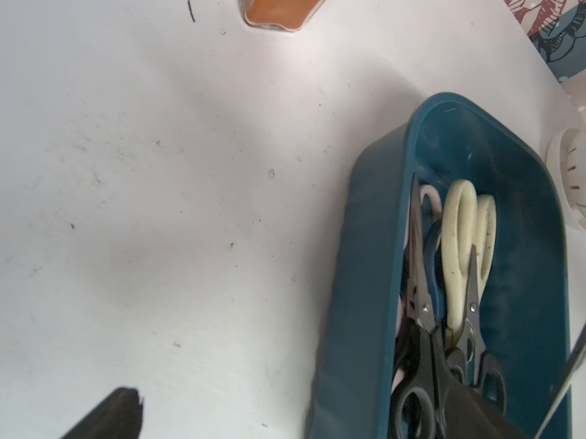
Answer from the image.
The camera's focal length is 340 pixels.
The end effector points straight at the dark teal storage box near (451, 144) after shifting 11.1 centimeters right and 2.0 centimeters up.
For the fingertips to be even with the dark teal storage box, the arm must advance 16.8 centimeters.
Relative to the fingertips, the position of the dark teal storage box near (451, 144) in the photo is higher.
